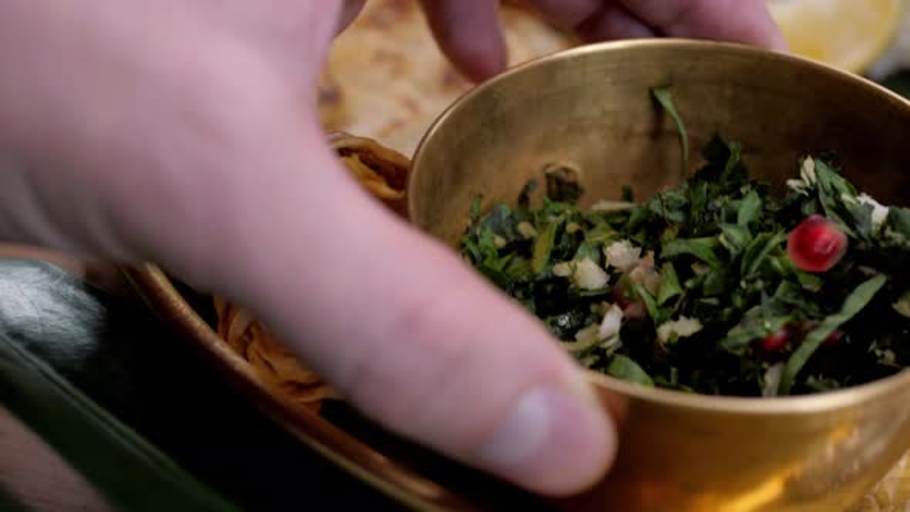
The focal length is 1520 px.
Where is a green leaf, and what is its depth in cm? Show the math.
Position in the image: (829, 329)
Edges: (779, 394), (881, 275)
Size in pixels = √((881 - 779)² + (394 - 275)²) = 157 px
Real size ≈ 2.3 cm
Depth = focal length × real size / size in pixels = 1520 × 2.3 / 157 = 22.3 cm
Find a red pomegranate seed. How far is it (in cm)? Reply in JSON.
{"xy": [816, 244], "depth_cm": 22.7}
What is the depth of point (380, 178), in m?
0.285
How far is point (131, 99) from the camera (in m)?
0.169
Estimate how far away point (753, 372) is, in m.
0.218
